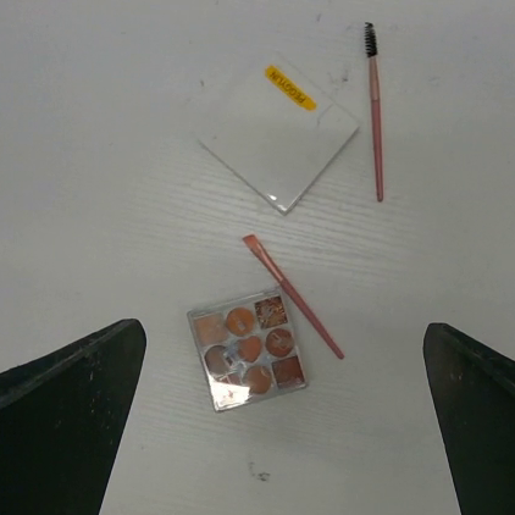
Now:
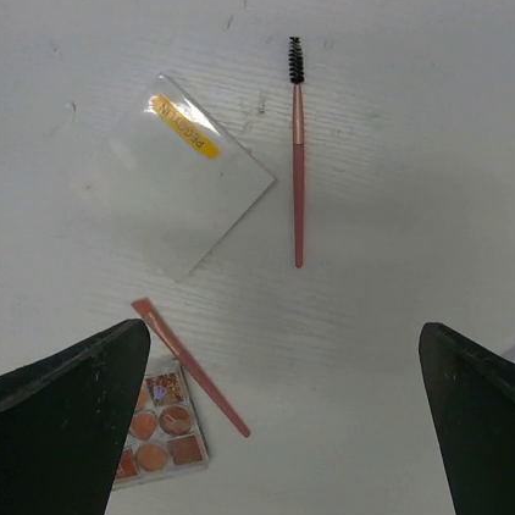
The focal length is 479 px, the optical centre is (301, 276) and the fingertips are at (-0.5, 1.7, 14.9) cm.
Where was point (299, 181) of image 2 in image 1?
[377, 129]
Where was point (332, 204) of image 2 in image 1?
[404, 146]
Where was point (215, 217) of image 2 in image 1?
[312, 159]
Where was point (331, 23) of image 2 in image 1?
[395, 14]
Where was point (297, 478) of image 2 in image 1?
[387, 401]
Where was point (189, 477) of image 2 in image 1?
[290, 399]
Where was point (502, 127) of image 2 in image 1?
out of view
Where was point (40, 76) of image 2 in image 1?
[179, 60]
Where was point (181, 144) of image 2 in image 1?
[286, 100]
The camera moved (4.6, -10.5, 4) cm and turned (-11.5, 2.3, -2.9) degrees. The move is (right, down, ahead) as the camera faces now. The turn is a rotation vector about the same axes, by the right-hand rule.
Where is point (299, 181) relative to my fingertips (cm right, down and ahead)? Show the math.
Same point in image 1: (377, 129)
Lens distortion: small
Corrected for the turn = (377, 129) rotated by (11.5, -2.3, 2.9) degrees = (374, 21)
Parallax in y = 21 - 181 = -160 px
Pixels from centre = 21 - 276 = -255 px
Depth = (focal length * move down - pixels from centre * move ahead) / parallax = (479 * (-10.5) - (-255) * 4) / (-160) = (-5029.5 - (-1020)) / (-160) = -4009.5 / (-160) = 25.1 cm
Right of the camera = (x - centre x) * depth / focal length = (299 - 301) * 25.1 / 479 = -0.1 cm
Down from the camera = (y - centre y) * depth / focal length = (181 - 276) * 25.1 / 479 = -5.0 cm
From the fingertips = (right, down, depth) - fingertips = (-0.1, -5.0, 25.1) - (-0.5, 1.7, 14.9) = (0.4, -6.7, 10.2) cm
If I closed now, would that point be between the fingertips? no
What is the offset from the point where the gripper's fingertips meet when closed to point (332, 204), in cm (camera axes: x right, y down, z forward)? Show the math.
Same point in image 1: (404, 146)
Lens distortion: small
Corrected for the turn = (404, 146) rotated by (11.5, -2.3, 2.9) degrees = (401, 42)
Parallax in y = 42 - 204 = -162 px
Pixels from centre = 42 - 276 = -234 px
Depth = (focal length * move down - pixels from centre * move ahead) / parallax = (479 * (-10.5) - (-234) * 4) / (-162) = (-5029.5 - (-936)) / (-162) = -4093.5 / (-162) = 25.3 cm
Right of the camera = (x - centre x) * depth / focal length = (332 - 301) * 25.3 / 479 = 1.6 cm
Down from the camera = (y - centre y) * depth / focal length = (204 - 276) * 25.3 / 479 = -3.8 cm
From the fingertips = (right, down, depth) - fingertips = (1.6, -3.8, 25.3) - (-0.5, 1.7, 14.9) = (2.1, -5.5, 10.4) cm
If I closed now, would that point be between the fingertips? no
